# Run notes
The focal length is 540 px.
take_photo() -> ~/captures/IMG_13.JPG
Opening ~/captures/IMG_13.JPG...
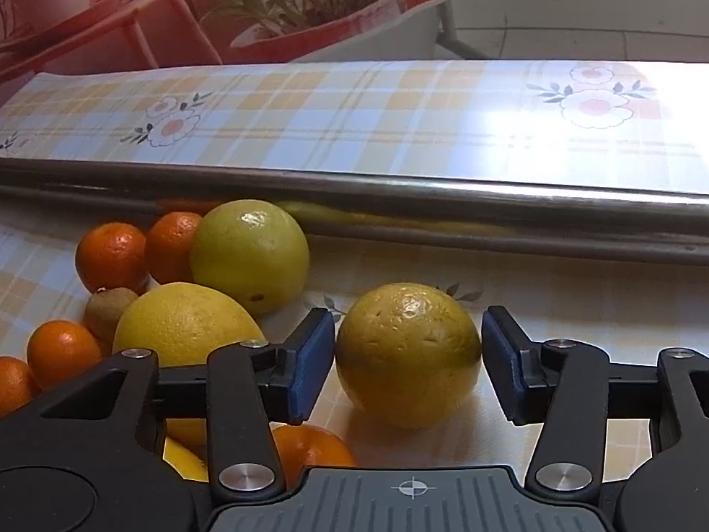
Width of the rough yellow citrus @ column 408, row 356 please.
0.039 meters.

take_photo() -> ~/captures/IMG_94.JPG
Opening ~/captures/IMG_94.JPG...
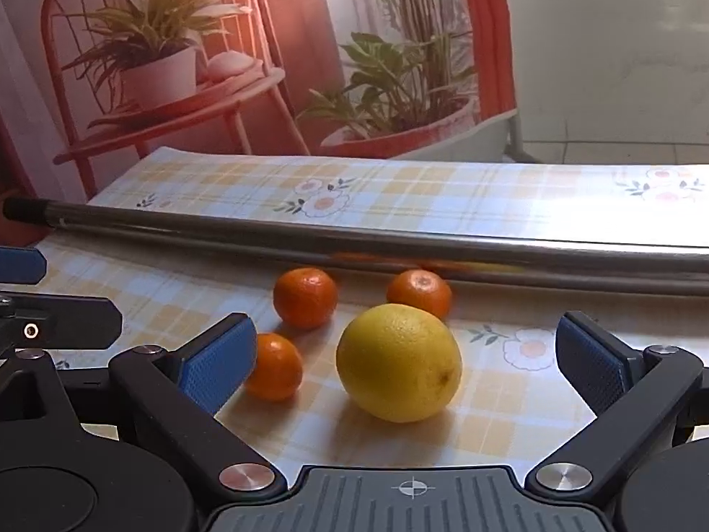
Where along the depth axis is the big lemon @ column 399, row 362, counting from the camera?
0.221 meters.

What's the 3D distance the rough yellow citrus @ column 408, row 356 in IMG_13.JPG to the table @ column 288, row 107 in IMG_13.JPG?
0.230 meters.

